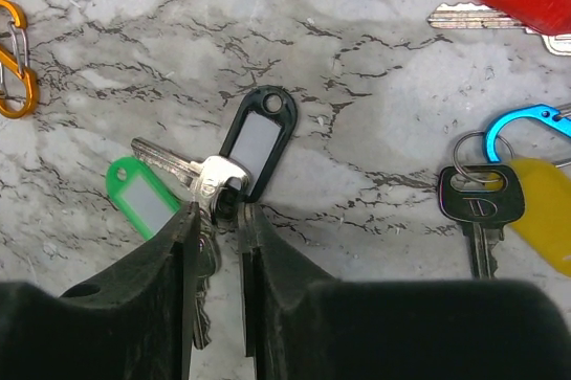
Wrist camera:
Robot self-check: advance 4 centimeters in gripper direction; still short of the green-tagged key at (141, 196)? no
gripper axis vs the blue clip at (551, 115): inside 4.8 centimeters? no
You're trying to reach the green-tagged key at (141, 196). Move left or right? left
